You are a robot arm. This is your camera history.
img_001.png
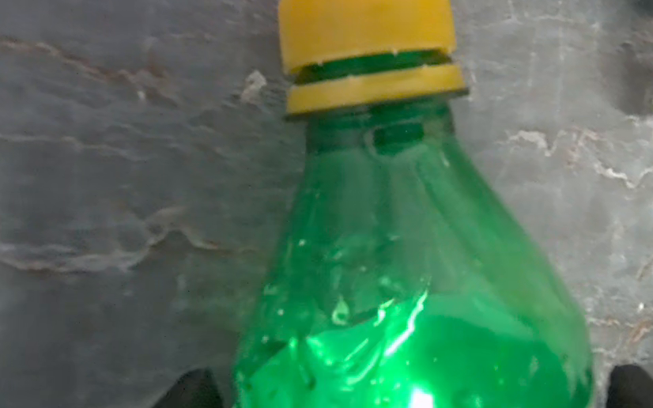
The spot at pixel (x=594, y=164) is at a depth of 0.138 meters.
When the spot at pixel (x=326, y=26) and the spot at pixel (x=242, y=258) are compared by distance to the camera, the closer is the spot at pixel (x=326, y=26).
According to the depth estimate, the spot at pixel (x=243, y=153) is 0.108 meters from the camera.
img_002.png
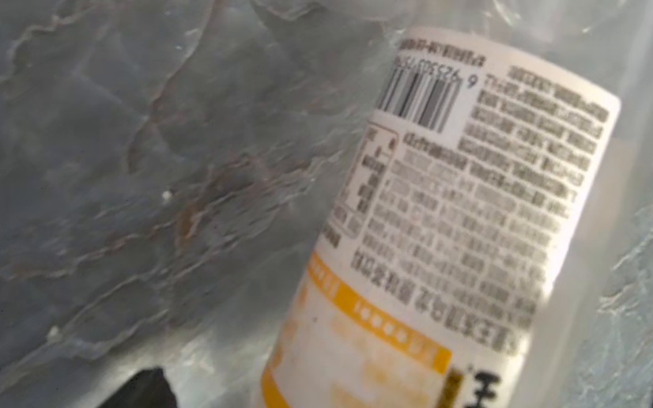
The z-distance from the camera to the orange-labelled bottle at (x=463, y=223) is 0.091 meters.
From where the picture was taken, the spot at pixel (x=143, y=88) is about 0.121 meters away.
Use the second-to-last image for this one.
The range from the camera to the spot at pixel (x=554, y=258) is 0.143 meters.
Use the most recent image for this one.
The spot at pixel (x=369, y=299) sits 0.098 meters from the camera.
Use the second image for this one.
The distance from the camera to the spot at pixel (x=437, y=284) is 0.092 meters.
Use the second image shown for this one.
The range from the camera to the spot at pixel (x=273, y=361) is 0.115 meters.
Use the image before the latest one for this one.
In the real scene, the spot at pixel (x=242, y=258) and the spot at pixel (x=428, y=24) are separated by 0.059 meters, point to point.
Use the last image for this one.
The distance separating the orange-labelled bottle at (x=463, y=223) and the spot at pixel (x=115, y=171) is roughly 0.077 meters.
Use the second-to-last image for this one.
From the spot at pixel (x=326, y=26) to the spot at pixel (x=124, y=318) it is 0.065 meters.
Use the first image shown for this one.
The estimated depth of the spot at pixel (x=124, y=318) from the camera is 0.111 meters.
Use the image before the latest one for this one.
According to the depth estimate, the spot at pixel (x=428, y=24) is 0.080 meters from the camera.
